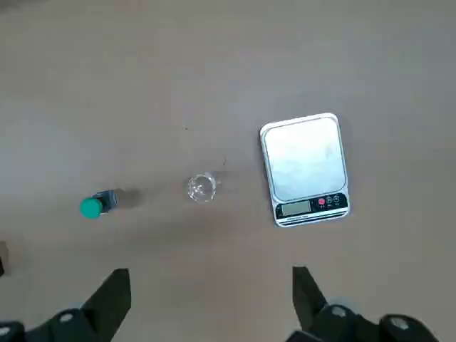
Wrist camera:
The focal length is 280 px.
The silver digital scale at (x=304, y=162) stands 3.2 centimetres high.
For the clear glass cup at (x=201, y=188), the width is 5.8 centimetres.
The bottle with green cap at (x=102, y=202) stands 7.4 centimetres high.
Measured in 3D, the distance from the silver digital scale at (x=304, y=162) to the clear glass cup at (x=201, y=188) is 20.5 centimetres.
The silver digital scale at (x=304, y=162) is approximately 14.5 centimetres in width.
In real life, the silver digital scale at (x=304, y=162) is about 20.3 centimetres long.
